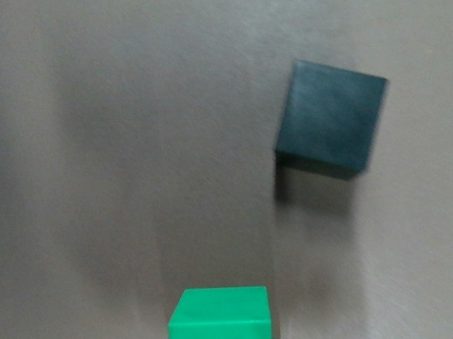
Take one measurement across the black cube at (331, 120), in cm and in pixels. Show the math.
Physical span ≈ 3.2 cm
Edges: (285, 110), (374, 131)
Span in pixels = √((374 − 285)² + (131 − 110)²) = 91 px
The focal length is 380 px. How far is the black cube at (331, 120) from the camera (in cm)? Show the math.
Depth = focal length × physical span ÷ span in pixels = 380 × 3.2 ÷ 91 = 13.4 cm
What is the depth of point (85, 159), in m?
0.178
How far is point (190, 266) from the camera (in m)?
0.174
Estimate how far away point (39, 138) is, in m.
0.180
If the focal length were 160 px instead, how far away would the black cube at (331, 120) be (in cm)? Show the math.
Depth = focal length × physical span ÷ span in pixels = 160 × 3.2 ÷ 91 = 5.6 cm
